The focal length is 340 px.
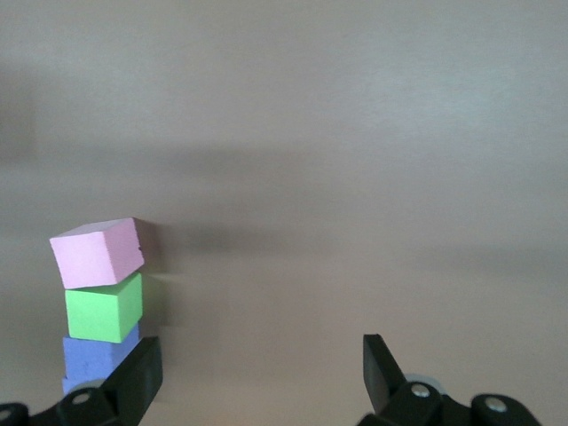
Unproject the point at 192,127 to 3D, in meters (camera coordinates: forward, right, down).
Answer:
(0.377, -0.104, -0.096)

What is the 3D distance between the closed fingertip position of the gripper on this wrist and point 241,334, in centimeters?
29.1

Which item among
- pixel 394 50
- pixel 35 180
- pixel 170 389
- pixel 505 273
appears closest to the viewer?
pixel 394 50

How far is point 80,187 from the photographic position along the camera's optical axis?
0.407 meters

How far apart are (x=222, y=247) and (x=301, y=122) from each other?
6.71 inches

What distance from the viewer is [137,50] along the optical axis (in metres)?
0.363

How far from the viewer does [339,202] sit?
0.382 metres

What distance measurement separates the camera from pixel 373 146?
36.4 centimetres

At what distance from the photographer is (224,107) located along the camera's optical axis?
36.9cm

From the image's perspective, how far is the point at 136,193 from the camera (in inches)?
15.85

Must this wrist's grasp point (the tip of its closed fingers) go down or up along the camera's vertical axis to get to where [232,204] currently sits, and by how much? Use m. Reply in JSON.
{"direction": "up", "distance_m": 0.071}

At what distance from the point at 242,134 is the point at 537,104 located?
300 millimetres

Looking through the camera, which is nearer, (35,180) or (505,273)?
(505,273)

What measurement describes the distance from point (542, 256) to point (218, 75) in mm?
402

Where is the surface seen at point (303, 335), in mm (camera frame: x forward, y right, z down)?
(427, 22, 150)

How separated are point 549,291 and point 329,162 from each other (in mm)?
287

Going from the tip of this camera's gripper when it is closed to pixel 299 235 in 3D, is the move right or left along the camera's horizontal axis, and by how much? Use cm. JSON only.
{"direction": "right", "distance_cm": 2.6}

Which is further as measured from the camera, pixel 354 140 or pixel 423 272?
pixel 423 272

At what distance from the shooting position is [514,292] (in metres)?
0.387

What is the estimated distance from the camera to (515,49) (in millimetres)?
328

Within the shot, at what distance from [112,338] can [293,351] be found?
0.214m

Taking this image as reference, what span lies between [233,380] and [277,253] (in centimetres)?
19.1

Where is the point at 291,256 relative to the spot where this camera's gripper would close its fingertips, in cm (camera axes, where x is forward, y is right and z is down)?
(23.9, 1.7, -1.1)

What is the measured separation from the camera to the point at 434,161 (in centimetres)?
36.1

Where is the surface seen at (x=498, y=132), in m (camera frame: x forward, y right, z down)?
(0.347, 0.216, -0.083)

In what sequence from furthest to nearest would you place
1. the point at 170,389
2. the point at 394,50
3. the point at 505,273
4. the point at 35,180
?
the point at 170,389
the point at 35,180
the point at 505,273
the point at 394,50

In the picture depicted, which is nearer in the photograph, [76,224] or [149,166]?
[149,166]
